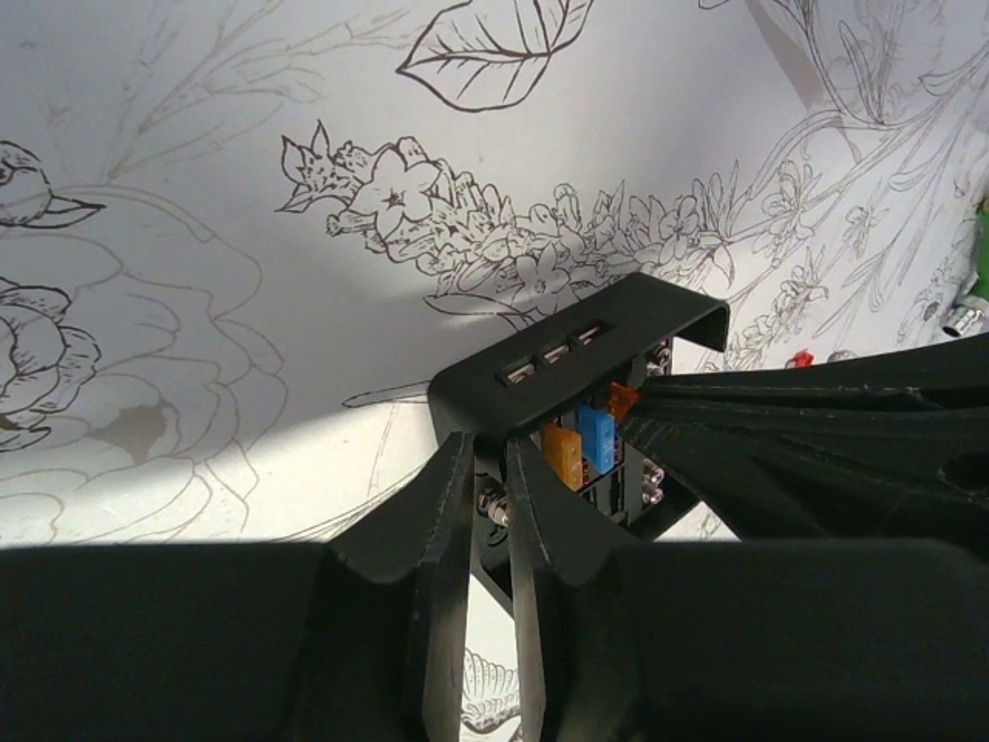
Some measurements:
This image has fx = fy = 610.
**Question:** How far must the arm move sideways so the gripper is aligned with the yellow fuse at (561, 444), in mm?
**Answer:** My estimate is 24 mm right.

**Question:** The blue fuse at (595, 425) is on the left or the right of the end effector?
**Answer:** From what I can see, right.

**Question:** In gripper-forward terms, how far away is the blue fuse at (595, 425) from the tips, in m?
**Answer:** Something like 0.012 m.

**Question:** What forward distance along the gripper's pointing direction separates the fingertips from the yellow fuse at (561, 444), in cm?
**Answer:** 0.5 cm forward.

